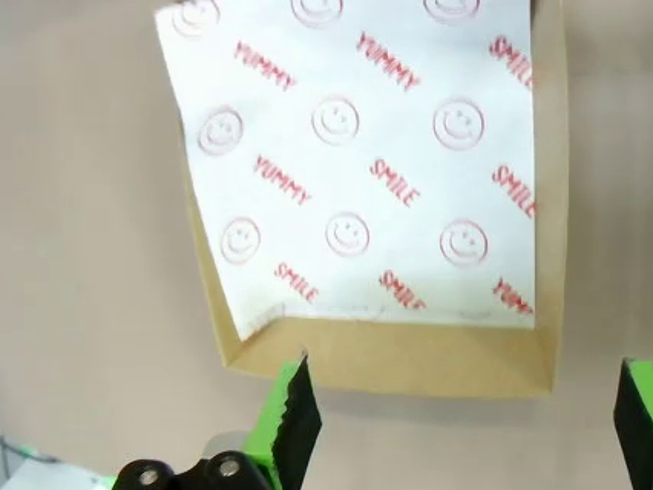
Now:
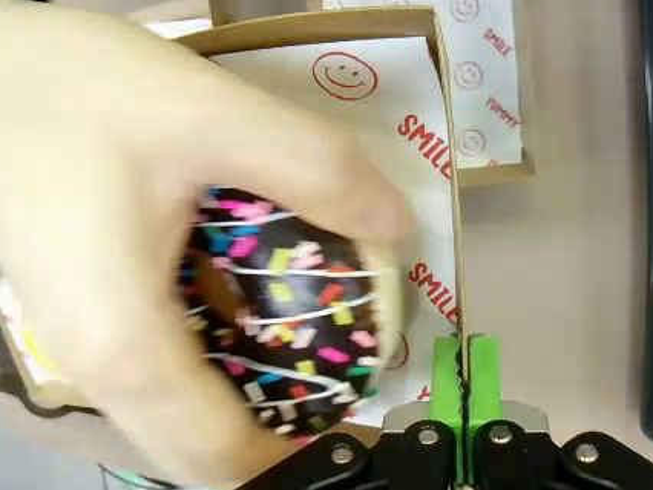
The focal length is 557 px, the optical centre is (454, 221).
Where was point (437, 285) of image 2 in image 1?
moved
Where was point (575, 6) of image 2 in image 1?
out of view
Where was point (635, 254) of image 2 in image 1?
out of view
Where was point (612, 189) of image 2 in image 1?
out of view
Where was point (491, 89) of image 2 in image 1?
out of view
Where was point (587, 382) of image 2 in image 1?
[644, 285]
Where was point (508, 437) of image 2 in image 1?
on the gripper
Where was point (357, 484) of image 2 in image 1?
on the gripper
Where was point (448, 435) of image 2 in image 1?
on the gripper
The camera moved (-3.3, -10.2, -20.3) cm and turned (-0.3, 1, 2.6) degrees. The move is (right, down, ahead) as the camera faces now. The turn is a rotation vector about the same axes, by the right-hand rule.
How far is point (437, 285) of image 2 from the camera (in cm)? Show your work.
In image 1: it moved, so can't triangulate
Depth ≈ 15.3 cm
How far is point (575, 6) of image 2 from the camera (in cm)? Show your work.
In image 1: out of view, so can't triangulate
Depth ≈ 32.6 cm
